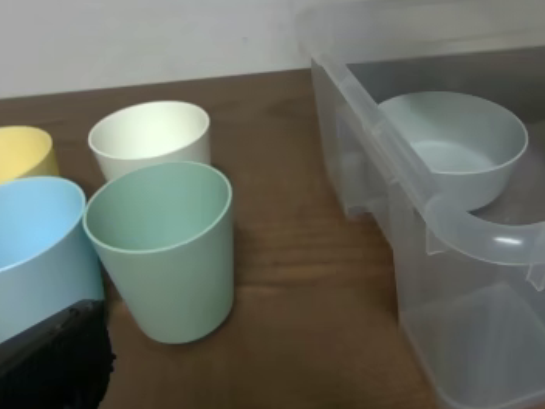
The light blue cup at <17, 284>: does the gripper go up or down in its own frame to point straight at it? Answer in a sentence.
For pointing at the light blue cup at <17, 284>, the required vertical shift in gripper coordinates is down.
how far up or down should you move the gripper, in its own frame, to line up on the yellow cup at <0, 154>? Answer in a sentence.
The gripper's vertical error to the yellow cup at <0, 154>, expressed in its own frame, is 0.081 m down.
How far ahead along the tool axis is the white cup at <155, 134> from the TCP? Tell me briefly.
Roughly 0.260 m ahead of the tips.
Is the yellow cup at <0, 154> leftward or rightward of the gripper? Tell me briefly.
Hmm, left.
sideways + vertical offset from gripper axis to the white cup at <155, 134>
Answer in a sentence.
The in-plane displacement from the gripper axis to the white cup at <155, 134> amounts to 0.133 m left and 0.081 m down.
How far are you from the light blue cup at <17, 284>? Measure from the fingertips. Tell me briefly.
Around 0.210 m to the light blue cup at <17, 284>.
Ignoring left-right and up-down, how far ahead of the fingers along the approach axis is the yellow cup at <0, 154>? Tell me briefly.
Close to 0.228 m.
